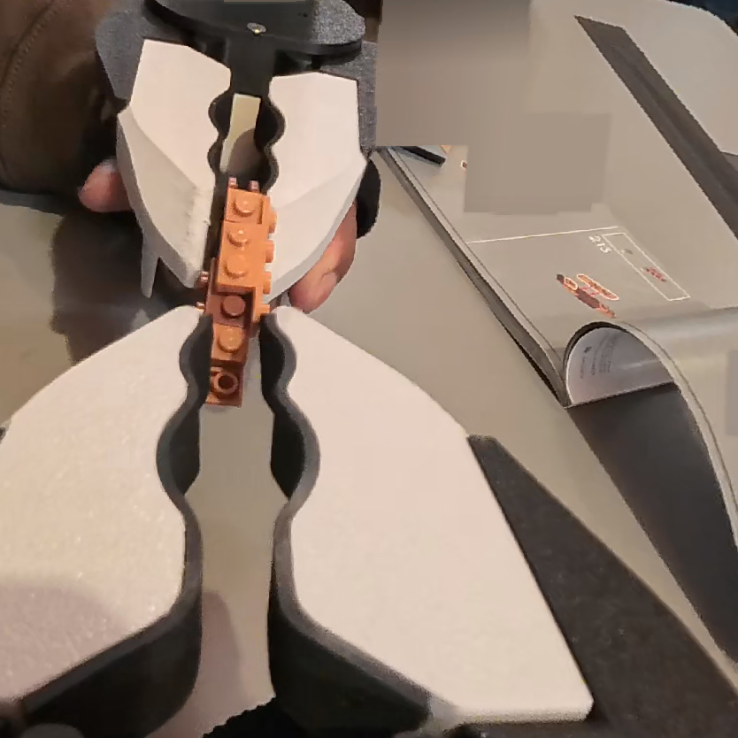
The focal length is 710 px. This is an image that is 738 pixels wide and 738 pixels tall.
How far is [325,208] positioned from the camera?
17.6 centimetres

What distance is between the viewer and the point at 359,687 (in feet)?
0.23

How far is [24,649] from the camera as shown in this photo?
6.2 cm

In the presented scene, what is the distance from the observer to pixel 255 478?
25.9 centimetres

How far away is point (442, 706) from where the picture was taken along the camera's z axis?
6.6 centimetres

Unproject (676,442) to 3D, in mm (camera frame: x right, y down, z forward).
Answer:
(132, 34, 357)

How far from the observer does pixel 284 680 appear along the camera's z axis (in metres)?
0.07

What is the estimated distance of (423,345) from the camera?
0.34m

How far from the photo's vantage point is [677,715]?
0.231 feet

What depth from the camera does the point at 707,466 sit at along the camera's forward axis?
0.35 m
